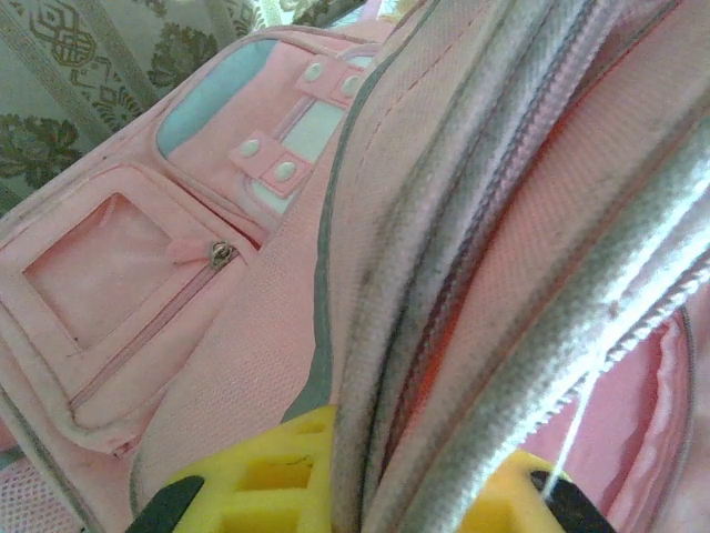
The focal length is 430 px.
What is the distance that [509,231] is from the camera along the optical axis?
0.216 feet

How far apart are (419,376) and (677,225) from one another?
0.04 metres

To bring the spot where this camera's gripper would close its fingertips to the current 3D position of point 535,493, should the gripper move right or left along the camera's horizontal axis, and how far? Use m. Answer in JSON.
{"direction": "right", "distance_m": 0.022}

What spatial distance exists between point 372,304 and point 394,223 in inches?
0.54

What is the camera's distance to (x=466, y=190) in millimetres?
67

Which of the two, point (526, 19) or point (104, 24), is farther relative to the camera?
point (104, 24)

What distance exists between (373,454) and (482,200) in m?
0.04

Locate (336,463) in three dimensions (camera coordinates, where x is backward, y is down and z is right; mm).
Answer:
(-66, 30, -3)

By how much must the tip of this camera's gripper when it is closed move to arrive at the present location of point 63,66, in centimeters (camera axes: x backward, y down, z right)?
(-22.1, -18.2, -21.9)

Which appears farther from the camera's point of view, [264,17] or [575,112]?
[264,17]

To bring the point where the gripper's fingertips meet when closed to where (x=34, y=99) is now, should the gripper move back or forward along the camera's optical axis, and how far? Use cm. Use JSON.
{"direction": "forward", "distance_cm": 22.3}

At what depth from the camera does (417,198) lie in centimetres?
6.8

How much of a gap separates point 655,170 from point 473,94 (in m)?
0.03

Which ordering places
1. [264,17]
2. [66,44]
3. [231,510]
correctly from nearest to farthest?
[231,510], [66,44], [264,17]

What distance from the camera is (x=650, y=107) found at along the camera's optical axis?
5.7 cm

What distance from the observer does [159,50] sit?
35.5cm

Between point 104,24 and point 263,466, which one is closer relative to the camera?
point 263,466

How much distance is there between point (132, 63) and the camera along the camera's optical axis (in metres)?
0.35

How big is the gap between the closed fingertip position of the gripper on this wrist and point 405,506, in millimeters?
37

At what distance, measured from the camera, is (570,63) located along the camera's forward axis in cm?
6.5

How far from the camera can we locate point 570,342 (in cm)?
5.2

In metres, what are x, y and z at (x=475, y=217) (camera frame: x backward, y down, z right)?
(-0.067, -0.008, 0.018)

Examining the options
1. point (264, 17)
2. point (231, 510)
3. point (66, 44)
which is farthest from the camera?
point (264, 17)

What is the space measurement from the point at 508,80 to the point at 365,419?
0.186 ft

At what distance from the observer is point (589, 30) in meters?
0.06

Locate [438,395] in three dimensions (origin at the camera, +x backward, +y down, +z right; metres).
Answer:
(-0.061, 0.018, 0.011)
